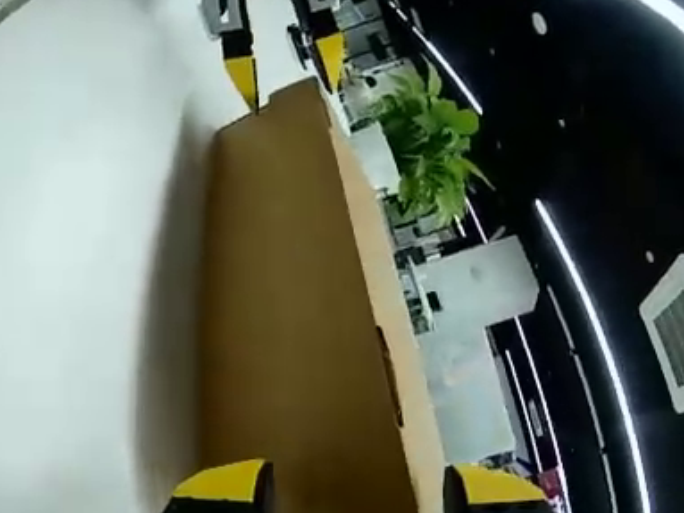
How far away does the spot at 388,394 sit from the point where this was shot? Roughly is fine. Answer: 5 in.
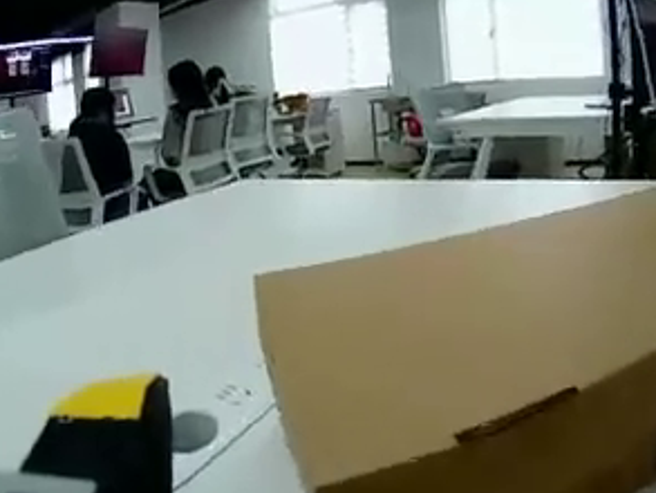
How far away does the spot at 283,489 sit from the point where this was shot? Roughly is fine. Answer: 8 in.
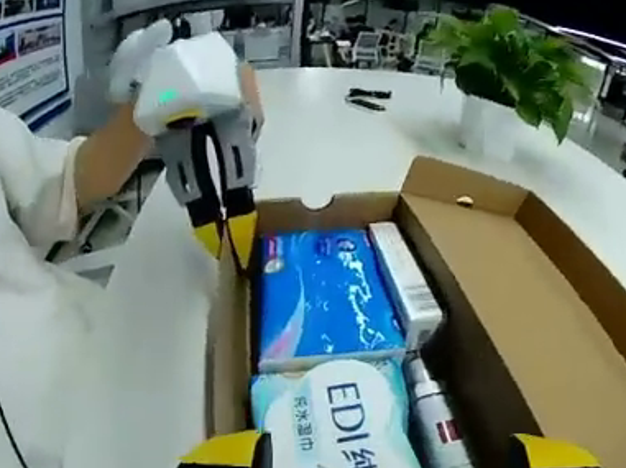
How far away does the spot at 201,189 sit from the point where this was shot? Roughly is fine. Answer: 10 in.
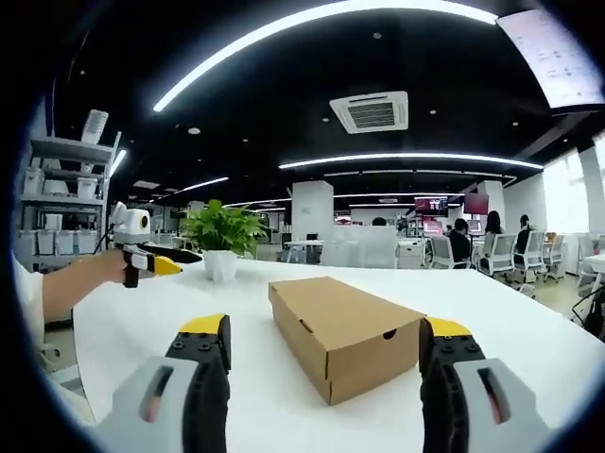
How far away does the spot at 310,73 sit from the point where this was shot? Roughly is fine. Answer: 64 in.
